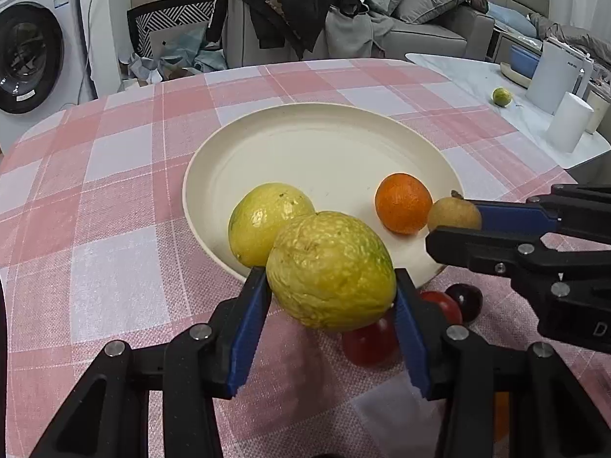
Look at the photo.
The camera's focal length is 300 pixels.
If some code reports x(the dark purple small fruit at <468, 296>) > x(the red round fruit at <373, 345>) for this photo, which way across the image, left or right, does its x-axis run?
Right

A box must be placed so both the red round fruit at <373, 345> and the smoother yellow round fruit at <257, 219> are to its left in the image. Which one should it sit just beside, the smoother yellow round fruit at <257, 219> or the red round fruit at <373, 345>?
The red round fruit

